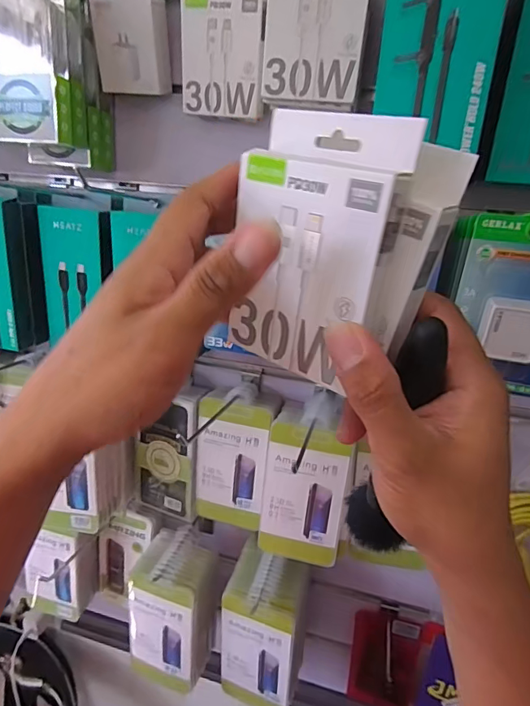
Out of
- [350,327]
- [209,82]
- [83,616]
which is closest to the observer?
[350,327]

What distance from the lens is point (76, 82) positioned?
0.445m

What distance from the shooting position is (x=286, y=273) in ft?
0.727

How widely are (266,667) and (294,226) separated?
542 mm

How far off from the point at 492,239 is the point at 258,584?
1.438 feet

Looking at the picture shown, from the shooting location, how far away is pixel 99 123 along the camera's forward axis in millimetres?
488

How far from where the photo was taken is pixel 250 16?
1.342 feet

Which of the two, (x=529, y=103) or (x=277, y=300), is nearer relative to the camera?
(x=277, y=300)

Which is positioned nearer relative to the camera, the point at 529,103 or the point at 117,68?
the point at 529,103

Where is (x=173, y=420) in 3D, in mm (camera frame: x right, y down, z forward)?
(-112, 82, 549)

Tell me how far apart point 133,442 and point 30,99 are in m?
0.391

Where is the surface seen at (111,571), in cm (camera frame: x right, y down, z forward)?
(-23.0, 32.8, 67.8)

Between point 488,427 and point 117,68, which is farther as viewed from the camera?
point 117,68

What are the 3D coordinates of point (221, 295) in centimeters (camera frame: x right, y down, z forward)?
(-1.8, -2.3, 18.2)

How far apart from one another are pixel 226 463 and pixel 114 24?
476 millimetres

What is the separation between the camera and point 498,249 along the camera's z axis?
0.350 meters

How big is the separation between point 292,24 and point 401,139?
0.829ft

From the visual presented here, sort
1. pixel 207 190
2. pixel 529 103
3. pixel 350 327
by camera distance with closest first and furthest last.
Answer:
pixel 350 327
pixel 207 190
pixel 529 103

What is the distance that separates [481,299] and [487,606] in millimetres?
235

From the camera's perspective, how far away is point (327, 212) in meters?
0.198

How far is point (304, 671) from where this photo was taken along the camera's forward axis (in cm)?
66.8

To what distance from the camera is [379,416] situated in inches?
7.56

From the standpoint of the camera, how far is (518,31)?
0.331m
